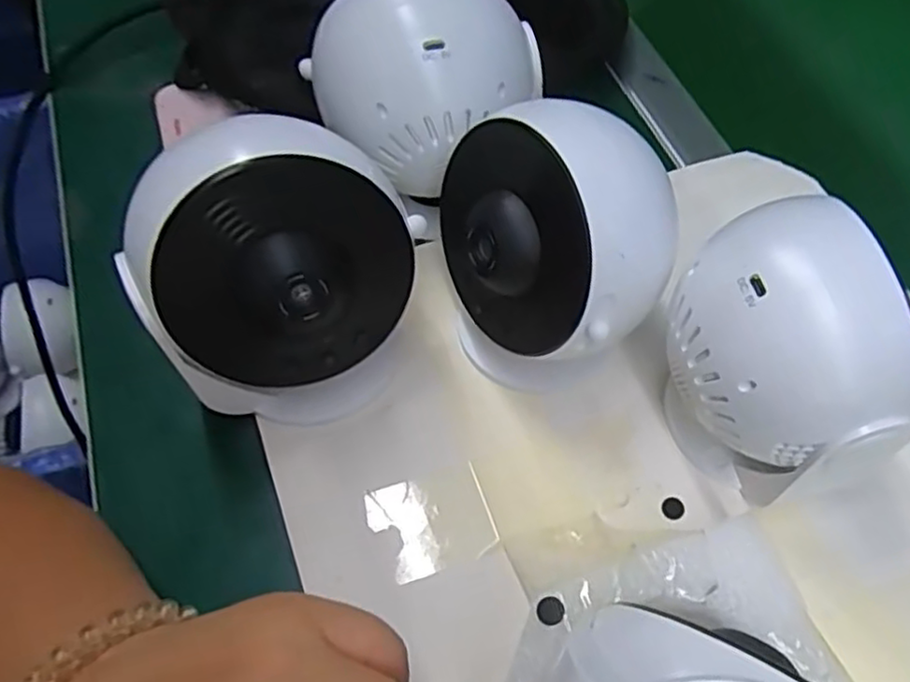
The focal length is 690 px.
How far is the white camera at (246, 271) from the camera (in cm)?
29.2
